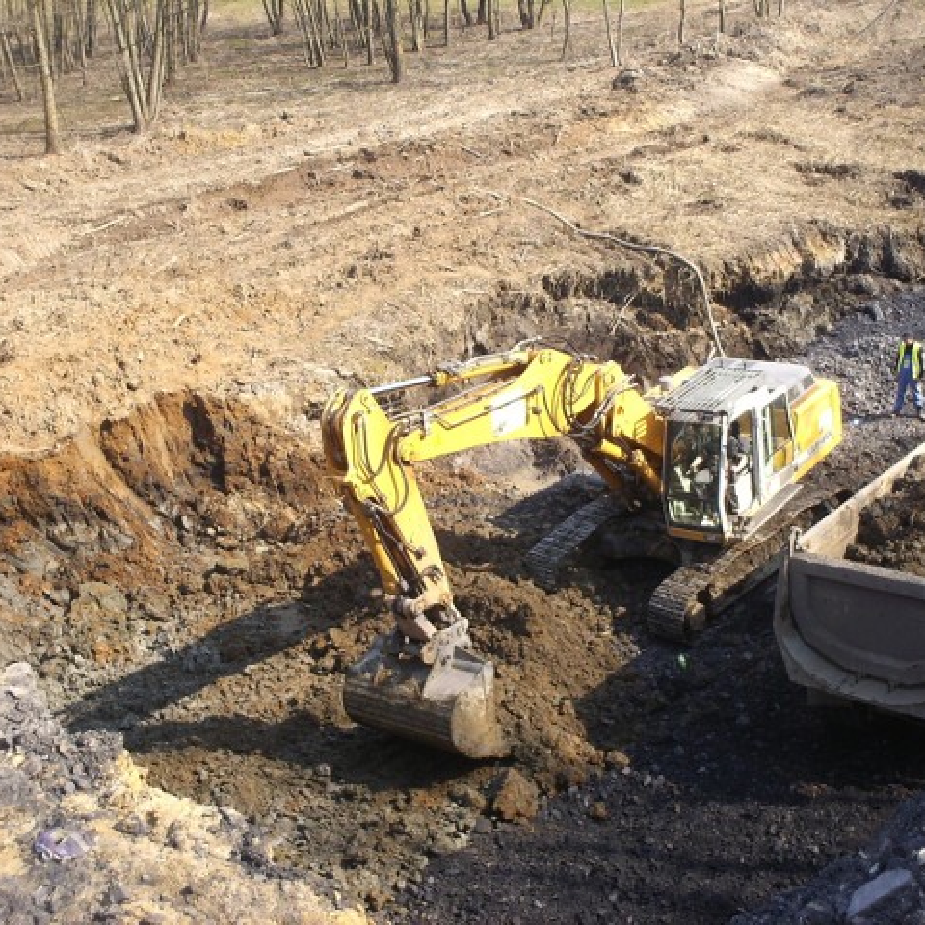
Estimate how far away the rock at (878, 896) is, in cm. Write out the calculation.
Opposite edges: (845, 913), (911, 872)
True size: about 41.3 cm
Apparent size = sqrt((911 - 845)^2 + (913 - 872)^2) = 78 px
Focal length: about 1270 px
Distance = focal length * true size / apparent size = 1270 * 41.3 / 78 = 672.4 cm
